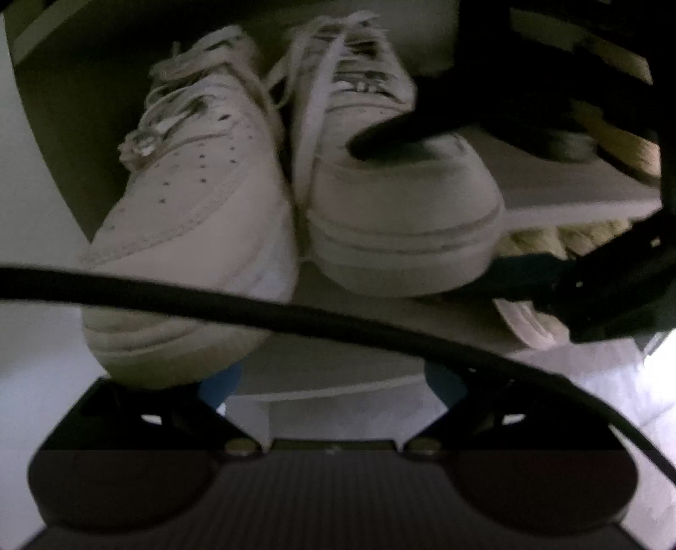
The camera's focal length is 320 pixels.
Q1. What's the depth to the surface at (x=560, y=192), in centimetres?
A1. Roughly 16.9 centimetres.

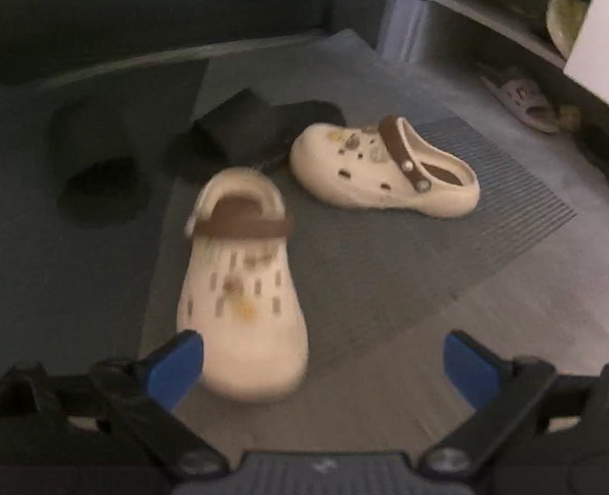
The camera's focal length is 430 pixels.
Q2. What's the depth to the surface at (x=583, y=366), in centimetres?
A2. Roughly 40.2 centimetres.

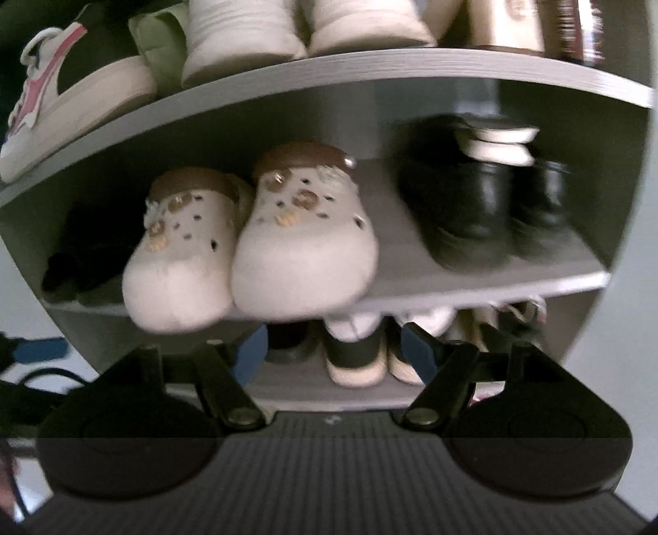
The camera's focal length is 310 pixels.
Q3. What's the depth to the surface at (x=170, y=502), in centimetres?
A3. Roughly 3.1 centimetres.

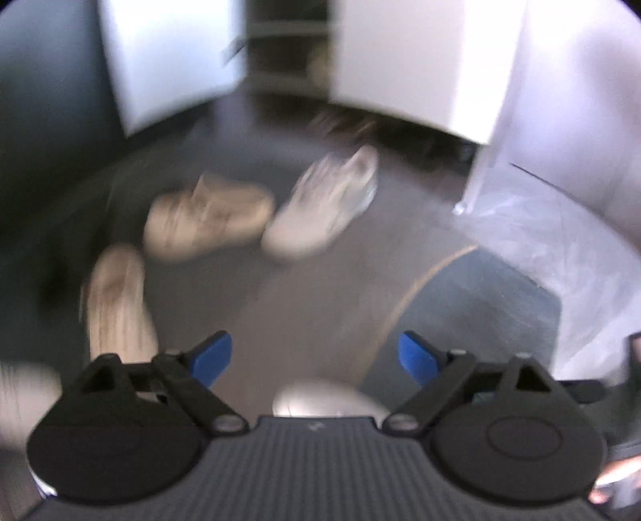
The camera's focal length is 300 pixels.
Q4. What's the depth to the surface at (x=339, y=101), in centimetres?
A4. Roughly 63.0 centimetres.

